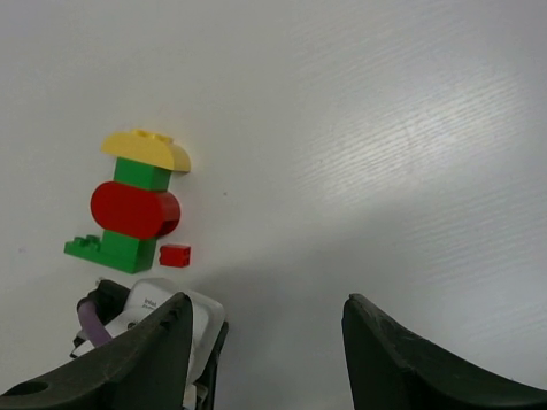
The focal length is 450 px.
Question: Find the distance between point column 174, row 378 and the camera. Roughly is fine.
Answer: about 11 cm

Question: Quick one: depth of point column 95, row 363? Roughly is fine.
Answer: about 9 cm

Question: Looking at this photo, what's the depth of point column 292, row 307? Roughly is fine.
Answer: about 34 cm

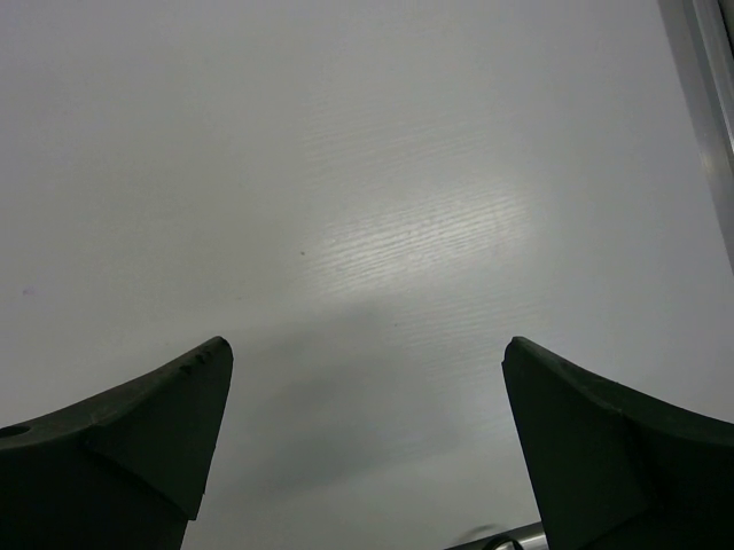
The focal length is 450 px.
Question: Find the distance between point column 270, row 138 and the camera. Roughly is fine.
Answer: about 33 cm

Question: Quick one: depth of point column 583, row 338? Roughly is fine.
Answer: about 33 cm

Question: Looking at this photo, what's the depth of point column 416, row 228? Roughly is fine.
Answer: about 33 cm

